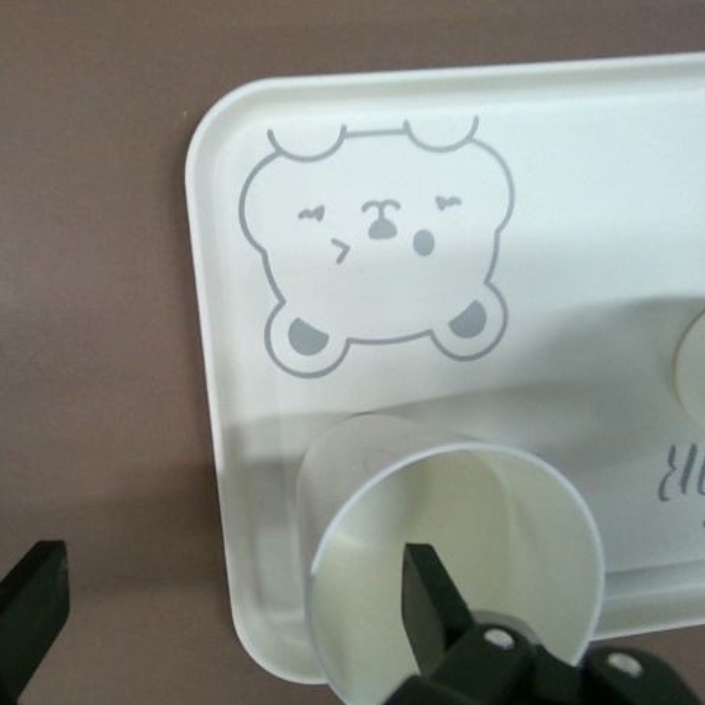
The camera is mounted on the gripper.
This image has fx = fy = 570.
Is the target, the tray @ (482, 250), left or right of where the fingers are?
Measured against the claw, the tray @ (482, 250) lies right.
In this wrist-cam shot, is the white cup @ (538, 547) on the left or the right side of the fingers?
Relative to the end effector, the white cup @ (538, 547) falls on the right.
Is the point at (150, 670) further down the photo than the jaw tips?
Yes.
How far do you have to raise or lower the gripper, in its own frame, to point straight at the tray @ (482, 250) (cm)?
The up/down offset of the tray @ (482, 250) from the tool axis, in the gripper frame, is 10 cm up.
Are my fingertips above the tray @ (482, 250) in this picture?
No.
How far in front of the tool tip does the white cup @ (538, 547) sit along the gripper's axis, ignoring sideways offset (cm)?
Projected onto the approach axis, the distance from the fingertips to the white cup @ (538, 547) comes to 1 cm.
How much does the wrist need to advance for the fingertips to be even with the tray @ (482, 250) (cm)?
The axial distance from the jaws to the tray @ (482, 250) is 6 cm.
